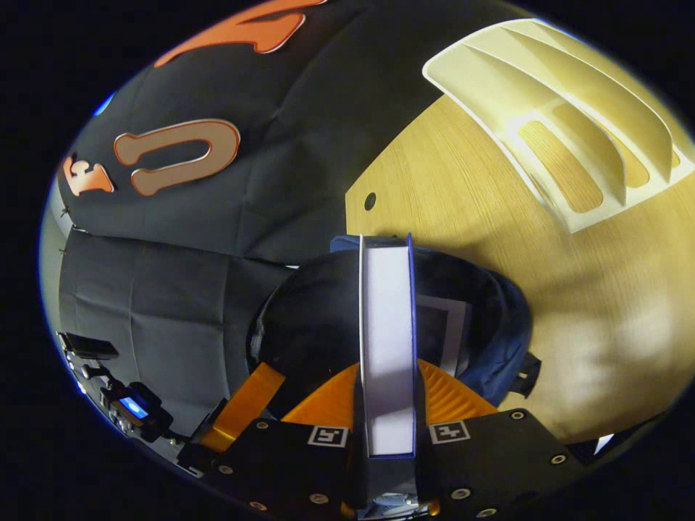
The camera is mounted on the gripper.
Q: Distance, the spot at (x=342, y=164) to the spot at (x=336, y=422), in centimetres? No need to be exact.
A: 66 centimeters
Q: From the camera's point of view, how much farther is the spot at (x=342, y=164) than the spot at (x=336, y=440), in centimetres? No need to be exact.
A: 55 centimeters
Q: quick q: the spot at (x=257, y=216) under 200 centimeters from the cam? Answer yes or no.
A: yes
Q: Which is farther away in this picture, the spot at (x=221, y=247) or the spot at (x=324, y=167)?
A: the spot at (x=221, y=247)
Q: How far off is the spot at (x=385, y=108) from whoever took this picture, in centimetres? No need to be exact.
A: 43 centimeters
Q: does the camera sit more than 3 centimeters from the spot at (x=336, y=422)
Answer yes or no.
A: yes
